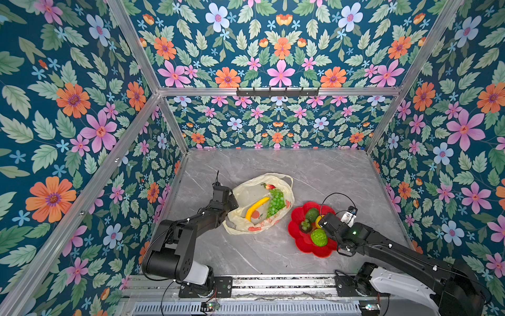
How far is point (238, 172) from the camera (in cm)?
112.4
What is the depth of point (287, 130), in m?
1.165
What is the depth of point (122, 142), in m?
0.715
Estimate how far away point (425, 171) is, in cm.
83.6
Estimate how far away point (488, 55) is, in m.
0.595
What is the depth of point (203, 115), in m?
1.074
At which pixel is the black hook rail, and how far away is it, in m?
(302, 93), 0.930 m
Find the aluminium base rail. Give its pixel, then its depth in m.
(313, 286), 0.767 m
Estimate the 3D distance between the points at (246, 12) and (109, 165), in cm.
72.8
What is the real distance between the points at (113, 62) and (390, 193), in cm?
140.6
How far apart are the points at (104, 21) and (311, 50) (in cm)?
76.7
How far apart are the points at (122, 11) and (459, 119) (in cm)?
127.5
